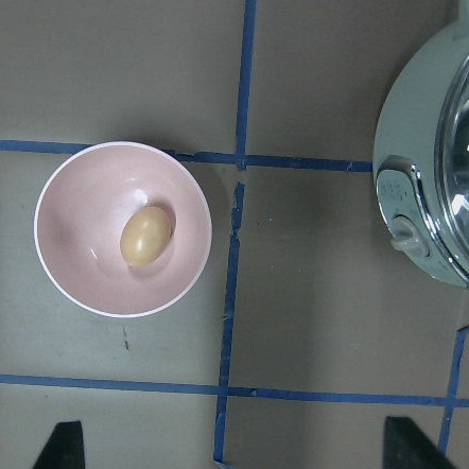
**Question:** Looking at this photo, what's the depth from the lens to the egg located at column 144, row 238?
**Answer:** Around 17.8in.

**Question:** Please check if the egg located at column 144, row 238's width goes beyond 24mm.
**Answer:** Yes.

